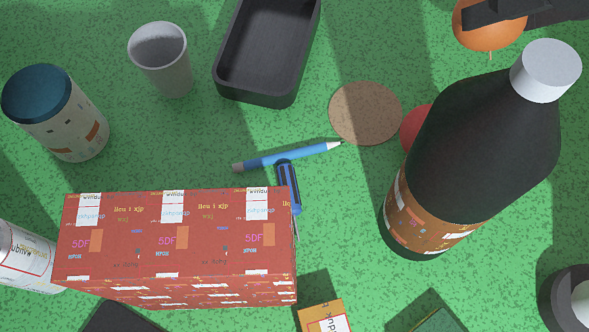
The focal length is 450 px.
Between the marker at pixel (284, 156) and pixel (274, 18), the one more in the foreground is the marker at pixel (284, 156).
The depth of the cup at pixel (161, 52) is 57.7 centimetres.
The actual distance between pixel (229, 41) and the cup at pixel (161, 52) is close to 8.7 centimetres.
As far as I can tell, the box at pixel (180, 248) is 30.2 centimetres from the camera.
From the viewpoint of this photo, pixel (35, 284) is 44.7 centimetres away.
The screwdriver at pixel (290, 178) is at a depth of 52.3 centimetres.
